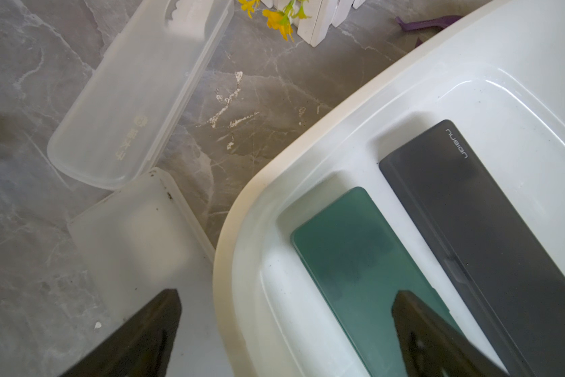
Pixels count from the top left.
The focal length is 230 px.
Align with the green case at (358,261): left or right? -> Right
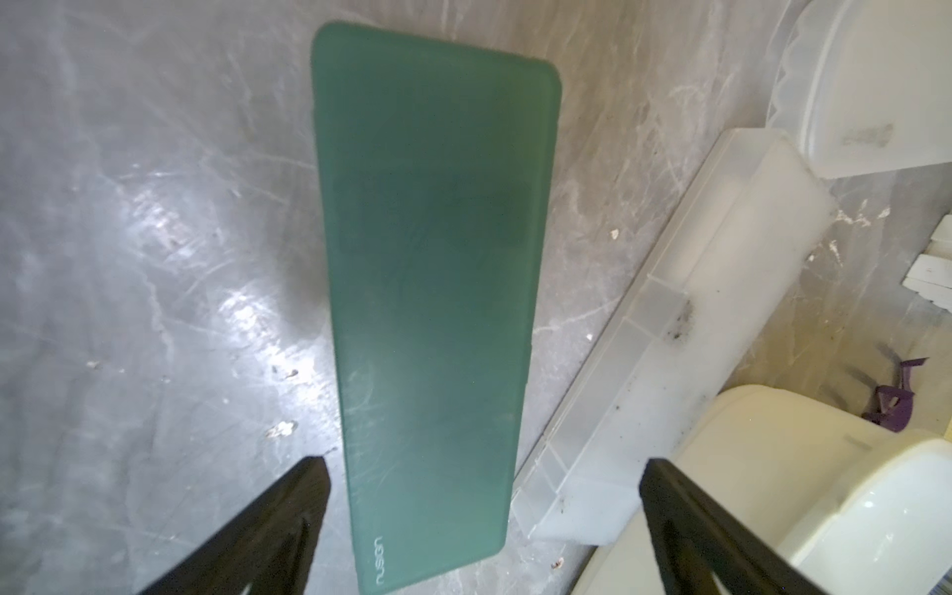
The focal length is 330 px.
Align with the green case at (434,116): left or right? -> Left
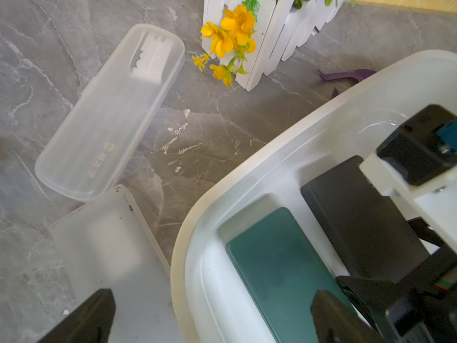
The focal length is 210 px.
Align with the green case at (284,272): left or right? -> Right
